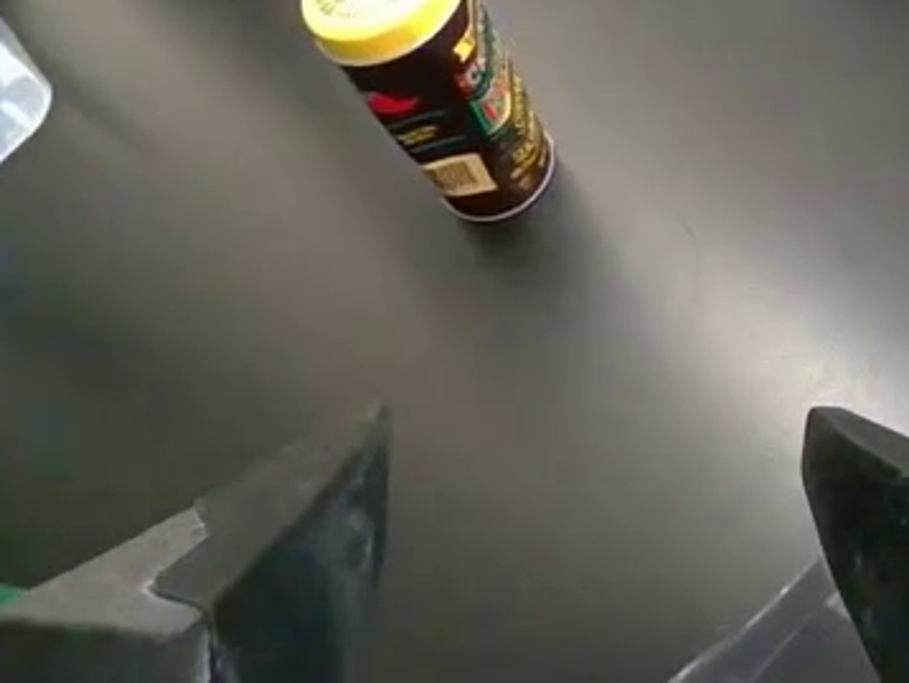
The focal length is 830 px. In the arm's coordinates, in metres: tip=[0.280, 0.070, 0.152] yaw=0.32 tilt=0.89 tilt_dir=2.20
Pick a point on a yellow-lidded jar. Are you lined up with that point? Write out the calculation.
Yellow-lidded jar: pixel (394, 13)
Going straight down, the gripper lands at: (756, 595)
Error right in the picture ≈ -0.069 m
Error up in the picture ≈ 0.145 m
Picture right, in the arm's axes = (cos(yaw), sin(yaw)) = (cos(0.32), sin(0.32)) = (0.949, 0.315)
Picture up, in the arm's axes = (-sin(yaw), cos(yaw)) = (-0.315, 0.949)
Move = error right * picture right + error up * picture up = -0.069 * (0.949, 0.315) + 0.145 * (-0.315, 0.949) = (-0.111, 0.116) m
Target = tip + move = (0.280, 0.070) + (-0.111, 0.116) = (0.169, 0.186) m
Length of the move = sqrt((-0.111)^2 + 0.116^2) = 0.161 m
Lined up (within 0.02 m)? 0.161 >= 0.02, so no
